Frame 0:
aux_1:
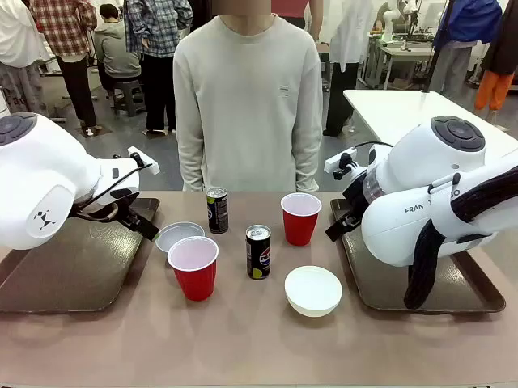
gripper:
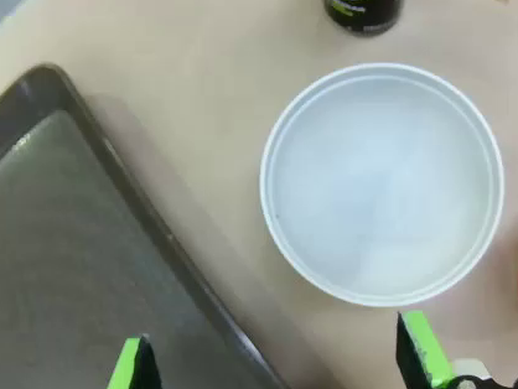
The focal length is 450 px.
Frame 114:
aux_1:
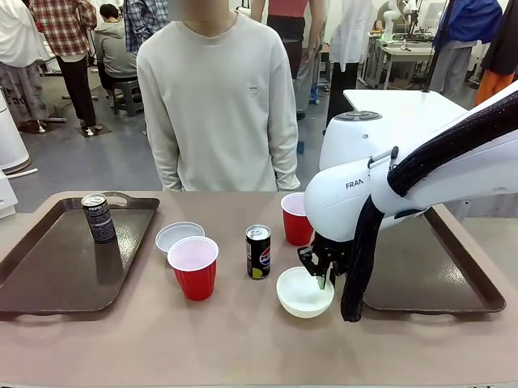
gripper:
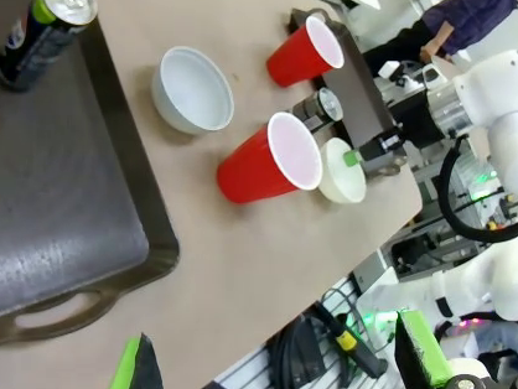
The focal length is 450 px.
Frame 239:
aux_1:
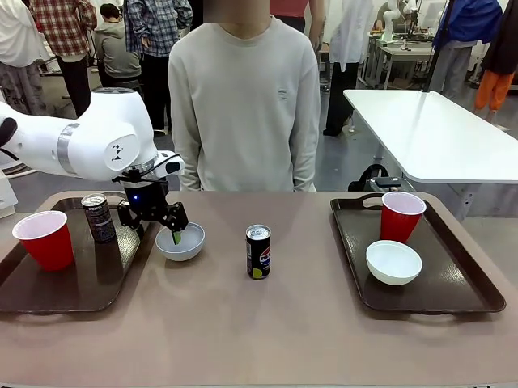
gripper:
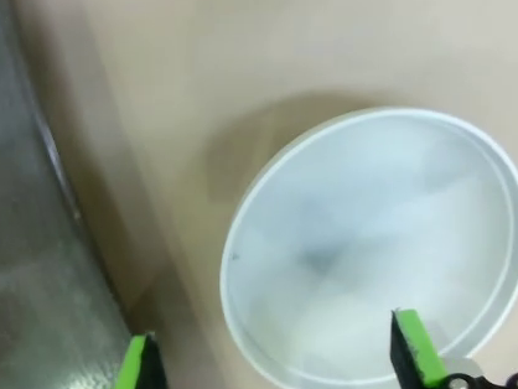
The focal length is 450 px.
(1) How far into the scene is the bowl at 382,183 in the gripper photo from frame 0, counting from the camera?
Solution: around 9.4 in
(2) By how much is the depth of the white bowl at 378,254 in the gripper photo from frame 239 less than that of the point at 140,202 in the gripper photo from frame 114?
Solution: 10.0 in
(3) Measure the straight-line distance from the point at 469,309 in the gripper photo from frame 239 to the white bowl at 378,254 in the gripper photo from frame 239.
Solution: around 1.9 in
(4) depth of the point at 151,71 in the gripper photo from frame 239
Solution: around 6.4 in
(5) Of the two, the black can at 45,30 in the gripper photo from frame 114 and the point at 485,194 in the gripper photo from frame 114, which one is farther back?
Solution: the point at 485,194 in the gripper photo from frame 114
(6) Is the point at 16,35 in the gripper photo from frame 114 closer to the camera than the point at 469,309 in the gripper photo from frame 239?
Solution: nope
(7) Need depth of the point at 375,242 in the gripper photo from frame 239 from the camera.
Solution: around 7.6 in
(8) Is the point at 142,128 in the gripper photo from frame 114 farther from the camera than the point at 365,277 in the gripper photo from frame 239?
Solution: yep
